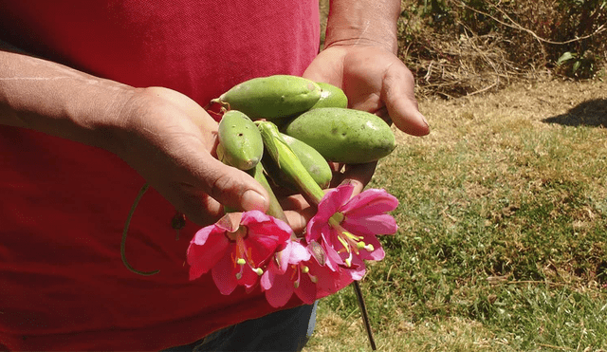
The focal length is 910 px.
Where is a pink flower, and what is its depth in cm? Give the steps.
Location: (236, 249)
Edges: (190, 271), (287, 225)
Size in pixels = sqrt((287 - 190)**2 + (271 - 225)**2) = 107 px
Real size ~ 7.3 cm
Depth = focal length * real size / size in pixels = 910 * 7.3 / 107 = 62.1 cm
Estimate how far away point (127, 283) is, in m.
0.766
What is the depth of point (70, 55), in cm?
70.2
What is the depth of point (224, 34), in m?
0.728
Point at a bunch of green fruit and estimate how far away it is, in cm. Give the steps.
Location: (299, 126)
Edges: (221, 119), (394, 139)
Size in pixels = sqrt((394 - 221)**2 + (139 - 119)**2) = 174 px
Real size ~ 13.7 cm
Depth = focal length * real size / size in pixels = 910 * 13.7 / 174 = 71.6 cm
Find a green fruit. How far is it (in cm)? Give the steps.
Location: (343, 134)
Edges: (287, 124), (395, 143)
Size in pixels = sqrt((395 - 287)**2 + (143 - 124)**2) = 110 px
Real size ~ 8.6 cm
Depth = focal length * real size / size in pixels = 910 * 8.6 / 110 = 71.1 cm
